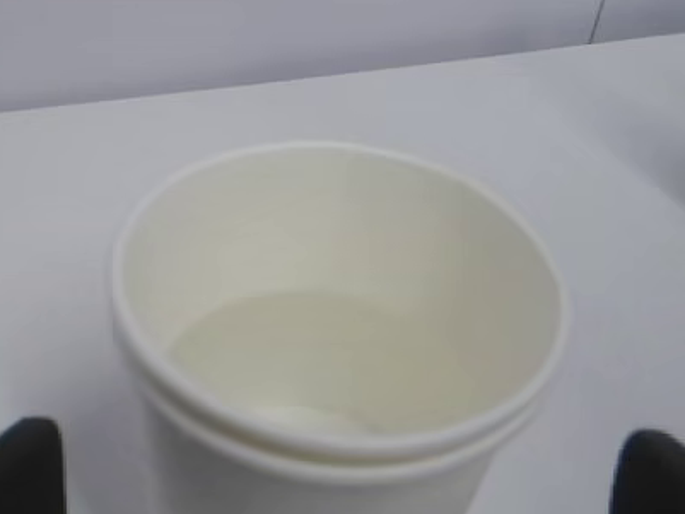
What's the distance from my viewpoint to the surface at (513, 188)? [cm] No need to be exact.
33
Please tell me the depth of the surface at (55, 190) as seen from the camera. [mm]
280
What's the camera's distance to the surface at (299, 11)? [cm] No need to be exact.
38
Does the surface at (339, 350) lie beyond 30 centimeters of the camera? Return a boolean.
false
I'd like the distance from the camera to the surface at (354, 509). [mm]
108
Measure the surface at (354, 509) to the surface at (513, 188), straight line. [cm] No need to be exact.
23
